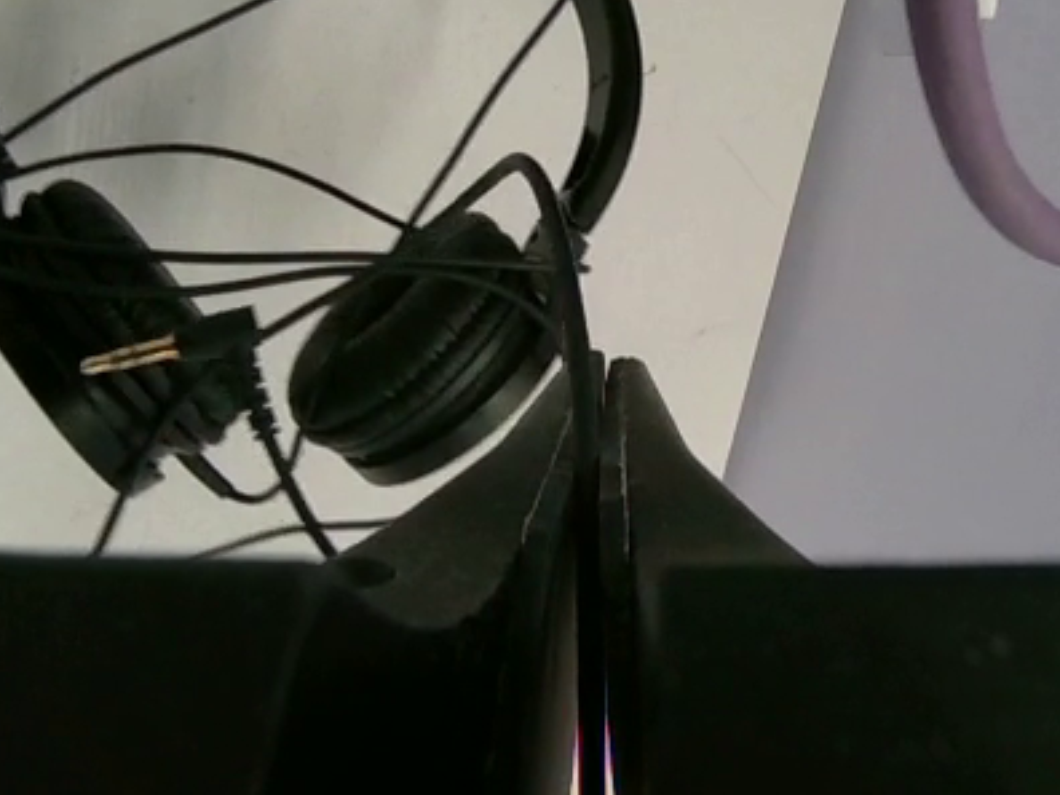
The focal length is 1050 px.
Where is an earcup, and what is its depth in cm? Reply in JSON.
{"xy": [44, 330], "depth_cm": 21.3}
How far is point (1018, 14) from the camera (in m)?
0.605
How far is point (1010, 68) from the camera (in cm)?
60.5
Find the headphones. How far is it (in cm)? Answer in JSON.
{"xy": [418, 362], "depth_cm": 23.2}
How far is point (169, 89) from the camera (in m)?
0.351
